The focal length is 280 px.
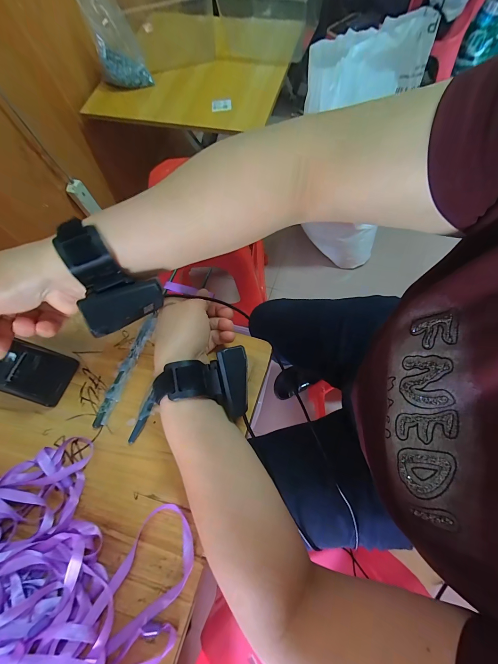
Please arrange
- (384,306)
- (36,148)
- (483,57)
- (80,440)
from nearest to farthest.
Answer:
(80,440)
(384,306)
(36,148)
(483,57)

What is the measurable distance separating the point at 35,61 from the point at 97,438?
1154mm

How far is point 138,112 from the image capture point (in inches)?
42.89

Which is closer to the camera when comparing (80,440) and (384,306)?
(80,440)

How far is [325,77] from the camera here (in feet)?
2.496

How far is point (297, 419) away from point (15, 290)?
3.046 feet

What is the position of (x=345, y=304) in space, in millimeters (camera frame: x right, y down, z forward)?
(210, -50, 587)

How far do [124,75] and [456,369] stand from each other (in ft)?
4.352

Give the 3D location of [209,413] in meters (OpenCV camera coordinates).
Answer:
(-0.035, 0.081, 0.258)

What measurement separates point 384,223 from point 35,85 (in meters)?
1.175

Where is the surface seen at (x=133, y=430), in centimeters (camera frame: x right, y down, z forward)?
(-12.7, 11.6, 31.1)

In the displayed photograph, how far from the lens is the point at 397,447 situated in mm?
235

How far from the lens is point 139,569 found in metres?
0.253

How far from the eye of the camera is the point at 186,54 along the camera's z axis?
1.098 meters

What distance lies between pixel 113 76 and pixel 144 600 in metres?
1.387

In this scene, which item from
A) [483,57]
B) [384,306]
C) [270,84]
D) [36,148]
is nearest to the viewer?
[384,306]

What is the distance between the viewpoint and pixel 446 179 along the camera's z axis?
7.03 inches

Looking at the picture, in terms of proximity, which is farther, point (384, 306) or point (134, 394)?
point (384, 306)

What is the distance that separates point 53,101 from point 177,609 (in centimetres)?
132.3

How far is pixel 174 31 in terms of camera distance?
104.3 cm

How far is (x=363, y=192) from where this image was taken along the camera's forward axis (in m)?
0.232

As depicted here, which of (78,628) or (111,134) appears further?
(111,134)

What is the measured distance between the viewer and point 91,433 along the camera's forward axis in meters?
0.315
